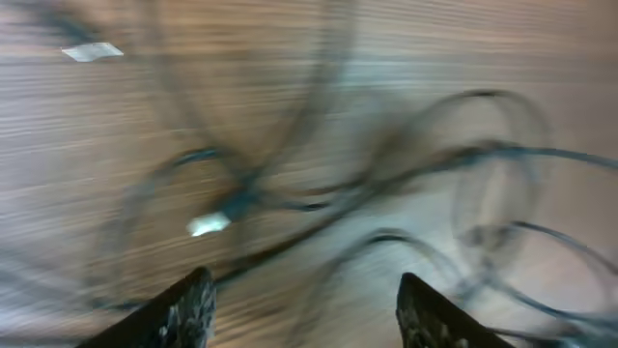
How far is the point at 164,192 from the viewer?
140 millimetres

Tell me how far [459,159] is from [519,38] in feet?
0.363

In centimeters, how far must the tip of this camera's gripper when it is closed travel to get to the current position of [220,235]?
7.7

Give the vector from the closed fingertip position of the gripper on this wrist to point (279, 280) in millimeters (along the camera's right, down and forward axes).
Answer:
(-17, 28, 88)

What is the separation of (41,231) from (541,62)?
36.6 centimetres

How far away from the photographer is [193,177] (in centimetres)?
14.5

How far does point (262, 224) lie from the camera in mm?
169

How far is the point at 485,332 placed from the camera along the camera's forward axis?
0.199ft

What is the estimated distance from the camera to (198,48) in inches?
5.26

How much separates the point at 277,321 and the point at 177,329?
13.0 cm

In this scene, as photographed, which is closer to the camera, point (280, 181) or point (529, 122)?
point (280, 181)

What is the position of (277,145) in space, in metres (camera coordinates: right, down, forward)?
(-0.017, -0.015, 0.163)

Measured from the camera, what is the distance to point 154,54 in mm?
126

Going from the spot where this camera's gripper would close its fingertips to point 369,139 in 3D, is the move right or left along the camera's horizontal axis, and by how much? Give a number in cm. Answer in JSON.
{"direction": "right", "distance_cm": 3.8}

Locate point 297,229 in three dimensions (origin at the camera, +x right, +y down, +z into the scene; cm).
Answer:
(-0.7, 3.2, 18.1)

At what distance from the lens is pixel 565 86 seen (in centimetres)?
30.7

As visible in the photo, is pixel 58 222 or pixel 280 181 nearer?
pixel 58 222

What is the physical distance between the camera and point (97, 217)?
128 mm

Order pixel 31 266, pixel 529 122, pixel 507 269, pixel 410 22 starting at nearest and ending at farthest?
1. pixel 31 266
2. pixel 410 22
3. pixel 529 122
4. pixel 507 269

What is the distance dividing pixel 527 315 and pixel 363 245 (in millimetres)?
332

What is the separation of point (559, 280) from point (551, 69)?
0.305m

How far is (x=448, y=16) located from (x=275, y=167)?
153 millimetres

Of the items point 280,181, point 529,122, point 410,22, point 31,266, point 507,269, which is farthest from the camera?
point 507,269

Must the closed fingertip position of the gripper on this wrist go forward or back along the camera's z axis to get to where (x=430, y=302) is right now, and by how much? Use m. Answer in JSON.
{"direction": "back", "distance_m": 0.022}

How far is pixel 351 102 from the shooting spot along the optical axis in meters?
0.180

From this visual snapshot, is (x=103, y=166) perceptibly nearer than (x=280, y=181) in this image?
Yes

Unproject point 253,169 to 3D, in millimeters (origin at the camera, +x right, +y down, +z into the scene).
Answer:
(-28, -3, 159)
